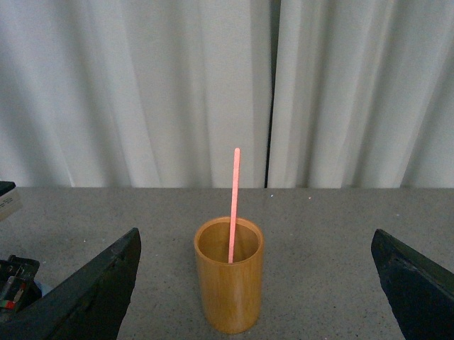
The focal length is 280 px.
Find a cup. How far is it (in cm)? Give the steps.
Position in the image: (230, 286)
Opposite edges: (198, 275), (261, 275)
Size in the image = 261 − 198 = 63 px
True size ≈ 7.1 cm
Depth = focal length × true size ÷ size in the image = 280 × 7.1 ÷ 63 = 31.6 cm
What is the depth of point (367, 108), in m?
0.587
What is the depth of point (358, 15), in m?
0.476
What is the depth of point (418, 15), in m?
0.481
